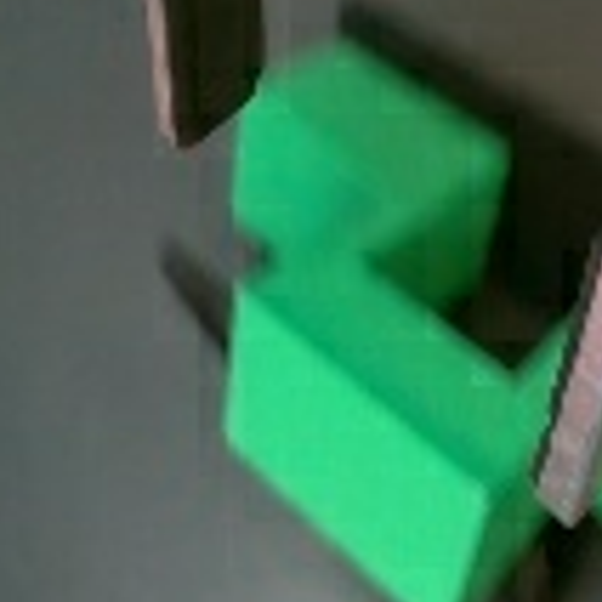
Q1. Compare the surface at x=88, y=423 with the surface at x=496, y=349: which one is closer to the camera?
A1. the surface at x=496, y=349

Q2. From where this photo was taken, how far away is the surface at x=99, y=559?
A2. 27.7 cm

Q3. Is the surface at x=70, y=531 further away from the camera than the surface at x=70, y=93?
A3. nope

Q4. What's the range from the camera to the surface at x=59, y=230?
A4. 32.3 cm

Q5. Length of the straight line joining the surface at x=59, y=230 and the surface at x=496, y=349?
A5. 16.0 cm

